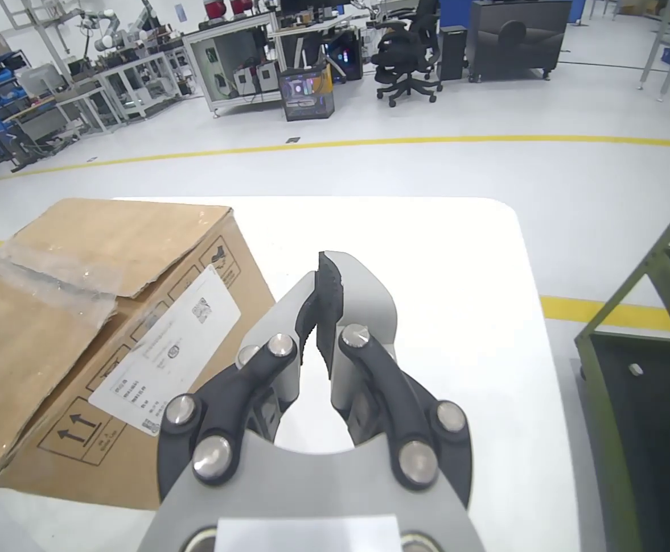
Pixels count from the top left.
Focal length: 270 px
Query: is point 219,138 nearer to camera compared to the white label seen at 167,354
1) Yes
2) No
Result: 2)
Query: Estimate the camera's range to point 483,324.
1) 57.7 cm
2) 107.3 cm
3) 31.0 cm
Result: 3)
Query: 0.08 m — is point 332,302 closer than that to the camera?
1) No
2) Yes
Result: 1)
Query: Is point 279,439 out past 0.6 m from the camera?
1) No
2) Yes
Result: 1)
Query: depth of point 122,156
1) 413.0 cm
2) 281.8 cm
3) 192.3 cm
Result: 2)
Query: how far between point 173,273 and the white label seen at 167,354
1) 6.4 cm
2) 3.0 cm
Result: 1)
